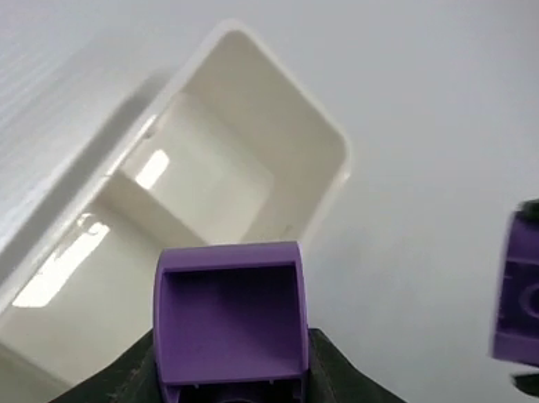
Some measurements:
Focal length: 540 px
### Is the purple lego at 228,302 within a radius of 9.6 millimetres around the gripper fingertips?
no

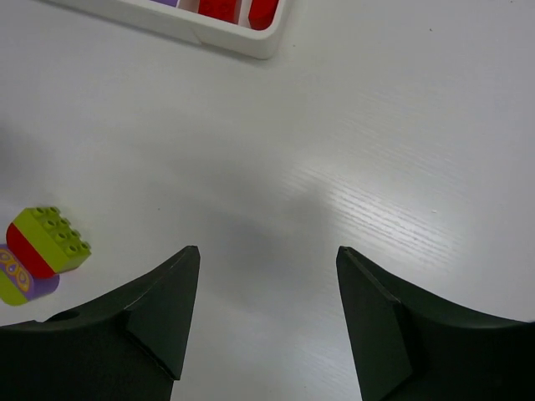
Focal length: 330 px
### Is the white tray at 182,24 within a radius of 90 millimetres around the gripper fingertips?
no

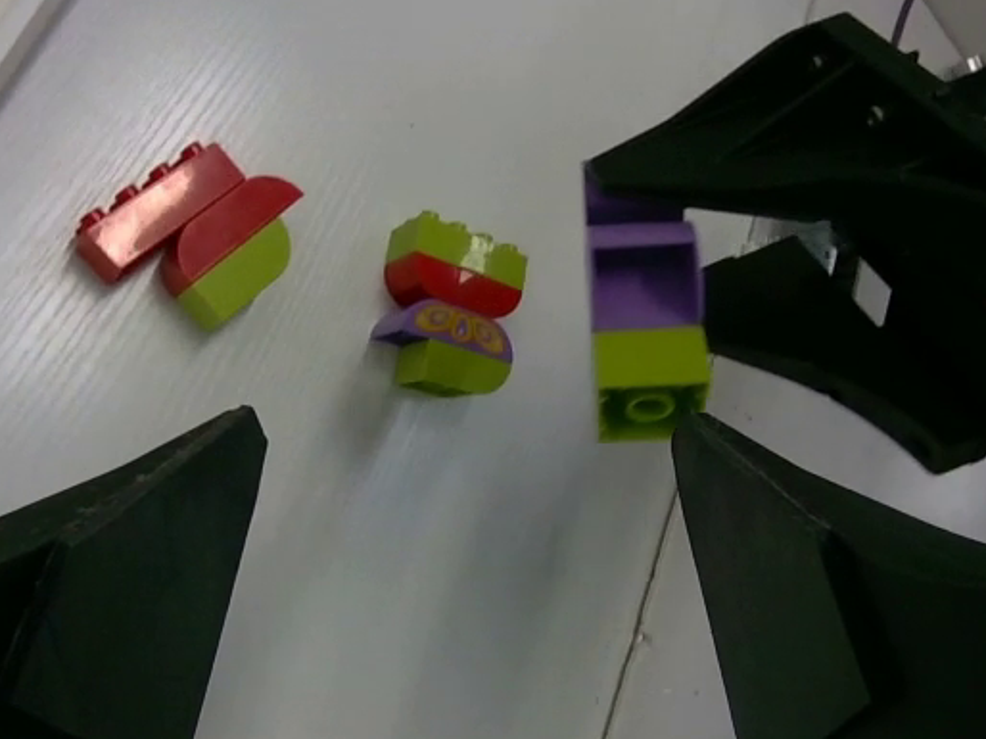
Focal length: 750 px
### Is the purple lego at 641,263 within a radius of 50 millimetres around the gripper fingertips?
no

